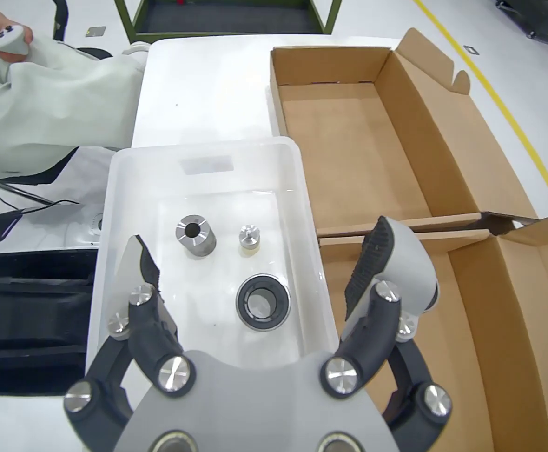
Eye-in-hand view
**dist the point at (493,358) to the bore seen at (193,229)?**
Estimated: 38.6 cm.

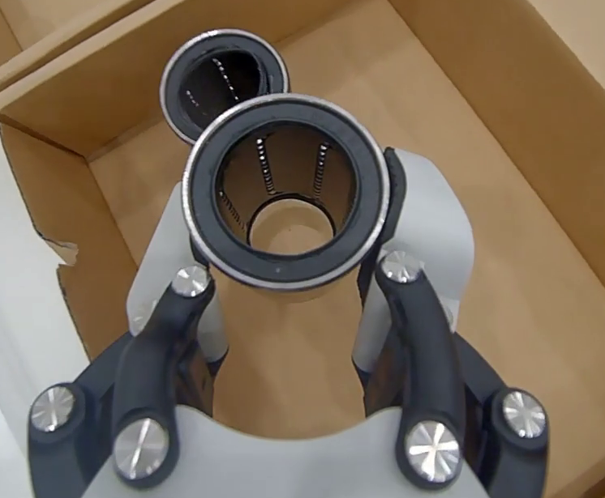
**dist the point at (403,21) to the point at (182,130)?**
Estimated: 15.4 cm.

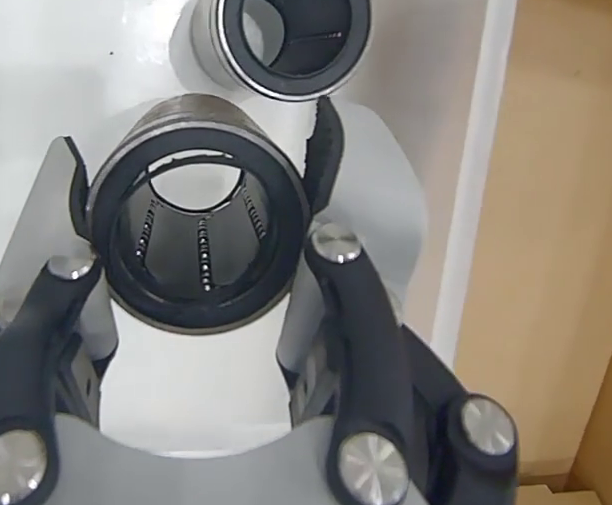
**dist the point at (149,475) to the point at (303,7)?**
Estimated: 15.9 cm.

